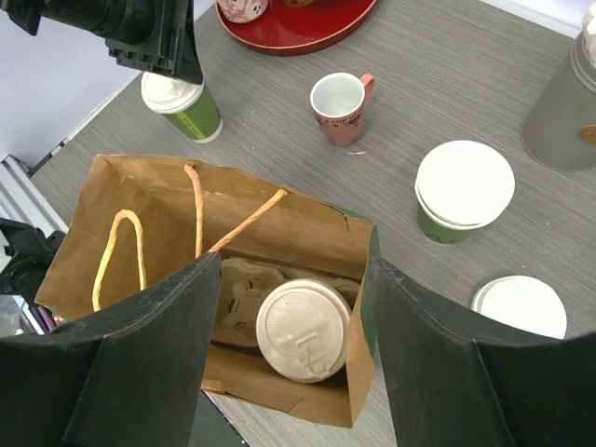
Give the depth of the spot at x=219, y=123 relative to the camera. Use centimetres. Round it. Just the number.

57

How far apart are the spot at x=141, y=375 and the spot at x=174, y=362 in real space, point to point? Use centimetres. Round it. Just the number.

2

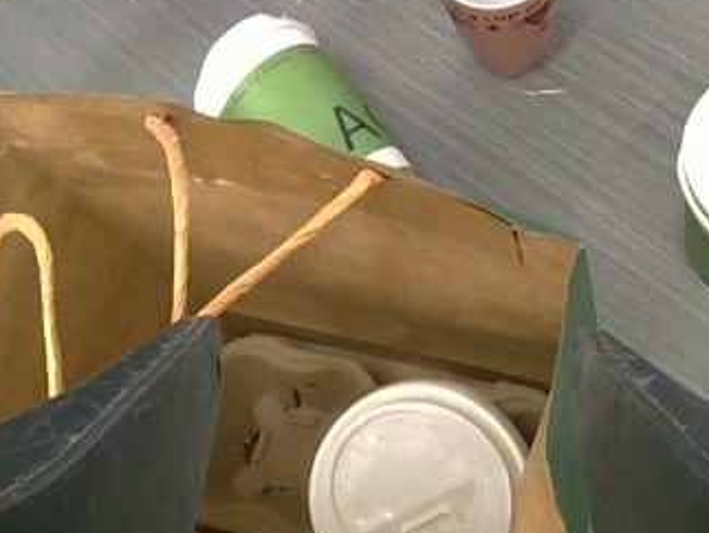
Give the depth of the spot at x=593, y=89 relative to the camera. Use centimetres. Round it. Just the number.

52

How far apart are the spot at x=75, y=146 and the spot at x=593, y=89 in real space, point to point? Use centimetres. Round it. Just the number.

33

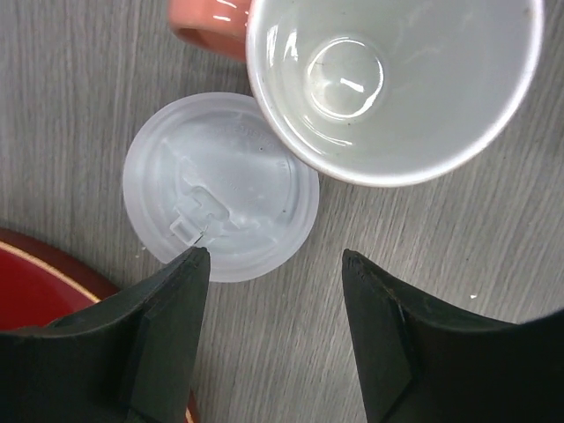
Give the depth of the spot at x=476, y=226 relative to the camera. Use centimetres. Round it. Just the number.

18

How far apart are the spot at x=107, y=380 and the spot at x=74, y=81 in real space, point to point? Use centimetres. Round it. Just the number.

16

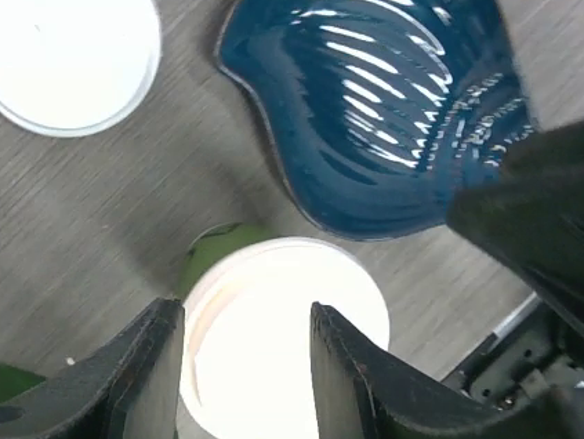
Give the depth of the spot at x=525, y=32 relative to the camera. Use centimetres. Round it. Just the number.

35

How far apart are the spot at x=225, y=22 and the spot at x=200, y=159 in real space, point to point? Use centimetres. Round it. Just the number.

7

